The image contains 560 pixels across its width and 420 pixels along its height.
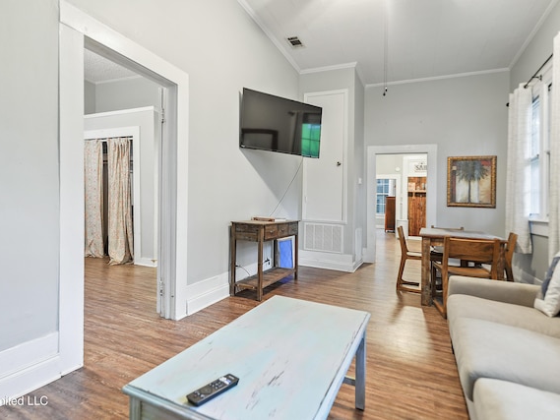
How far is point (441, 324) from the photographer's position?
272cm

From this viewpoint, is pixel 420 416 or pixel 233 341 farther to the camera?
pixel 420 416

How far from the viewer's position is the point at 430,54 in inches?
179

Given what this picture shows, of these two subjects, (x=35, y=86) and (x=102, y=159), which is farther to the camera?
(x=102, y=159)

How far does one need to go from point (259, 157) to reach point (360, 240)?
8.37ft

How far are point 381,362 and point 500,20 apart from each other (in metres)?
4.21

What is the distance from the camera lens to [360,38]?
4146mm

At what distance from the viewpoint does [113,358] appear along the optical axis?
6.54 ft

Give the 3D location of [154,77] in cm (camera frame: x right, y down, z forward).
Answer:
(-104, -110, 246)

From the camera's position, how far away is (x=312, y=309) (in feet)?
5.44

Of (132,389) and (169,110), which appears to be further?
(169,110)

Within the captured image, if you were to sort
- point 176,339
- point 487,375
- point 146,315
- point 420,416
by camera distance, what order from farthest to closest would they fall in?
1. point 146,315
2. point 176,339
3. point 420,416
4. point 487,375

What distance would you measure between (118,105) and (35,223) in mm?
4446

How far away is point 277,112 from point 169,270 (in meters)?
2.38

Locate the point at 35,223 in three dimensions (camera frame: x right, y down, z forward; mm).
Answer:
(-1354, 76, 1647)

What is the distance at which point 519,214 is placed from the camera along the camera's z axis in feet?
12.6

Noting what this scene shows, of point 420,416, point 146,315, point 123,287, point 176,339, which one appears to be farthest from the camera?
point 123,287

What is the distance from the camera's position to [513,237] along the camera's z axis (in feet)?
10.1

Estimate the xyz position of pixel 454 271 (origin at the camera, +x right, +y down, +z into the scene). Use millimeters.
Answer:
(1742, 620, 3021)

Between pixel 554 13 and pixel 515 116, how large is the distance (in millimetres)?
1171

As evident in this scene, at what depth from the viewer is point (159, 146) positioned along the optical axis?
9.03 ft

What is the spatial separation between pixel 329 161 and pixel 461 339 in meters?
3.82

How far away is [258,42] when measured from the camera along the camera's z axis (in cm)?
392
